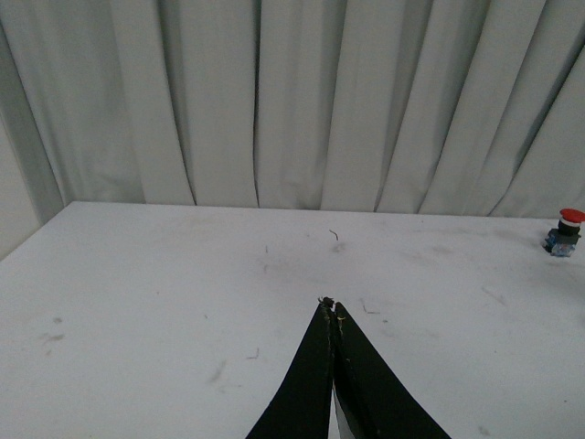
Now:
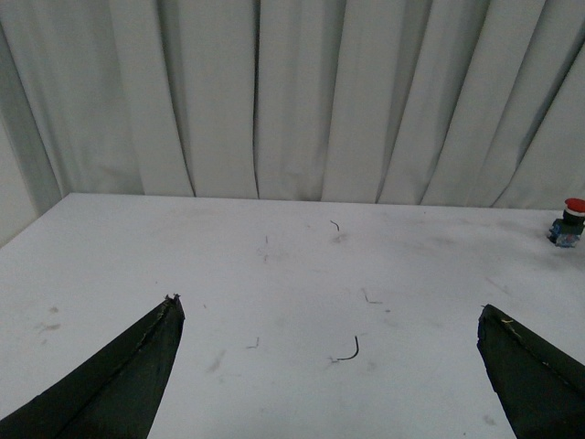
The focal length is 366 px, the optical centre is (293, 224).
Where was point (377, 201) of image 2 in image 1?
[375, 210]
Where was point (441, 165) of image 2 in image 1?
[438, 174]
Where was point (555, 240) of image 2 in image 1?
[550, 250]
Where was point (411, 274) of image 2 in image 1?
[409, 284]
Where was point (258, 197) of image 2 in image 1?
[258, 205]
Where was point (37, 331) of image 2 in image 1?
[42, 341]
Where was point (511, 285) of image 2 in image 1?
[507, 295]
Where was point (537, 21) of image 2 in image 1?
[532, 36]
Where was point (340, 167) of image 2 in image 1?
[339, 177]
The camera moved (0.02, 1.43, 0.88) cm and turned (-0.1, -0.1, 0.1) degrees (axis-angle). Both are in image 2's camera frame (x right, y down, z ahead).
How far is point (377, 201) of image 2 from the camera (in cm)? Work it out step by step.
Same point in image 1: (375, 210)
Lens distortion: small
Without the rotation = (375, 210) rotated by (0.1, 0.1, -0.1) degrees = (376, 209)
Parallax in y = 209 − 201 = 8 px, too small to triangulate
Depth ≈ 70.4 cm
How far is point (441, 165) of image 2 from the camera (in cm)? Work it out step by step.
Same point in image 1: (438, 174)
Lens distortion: small
Without the rotation = (438, 174) rotated by (0.1, 0.1, -0.1) degrees = (439, 173)
Parallax in y = 173 − 165 = 8 px, too small to triangulate
Depth ≈ 63.9 cm
